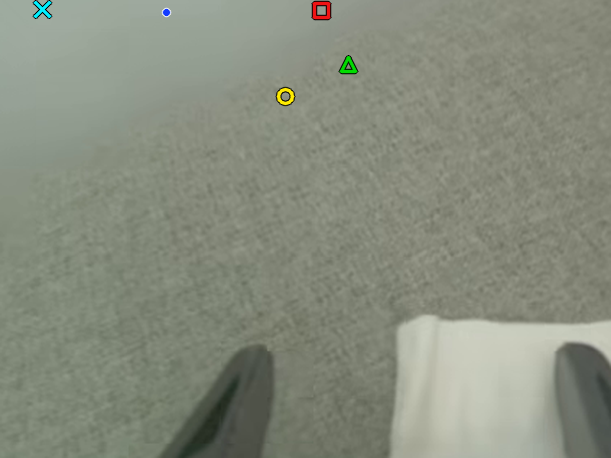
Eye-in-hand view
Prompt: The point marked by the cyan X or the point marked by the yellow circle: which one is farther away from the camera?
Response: the point marked by the cyan X

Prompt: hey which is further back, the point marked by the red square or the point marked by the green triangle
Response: the point marked by the red square

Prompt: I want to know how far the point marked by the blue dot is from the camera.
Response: 0.296 m

